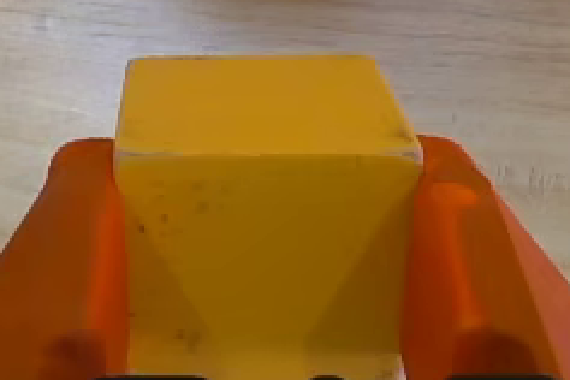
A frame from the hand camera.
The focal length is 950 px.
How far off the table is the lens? 23.1 cm
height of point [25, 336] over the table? 14.4 cm
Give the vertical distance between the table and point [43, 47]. 0.0 cm
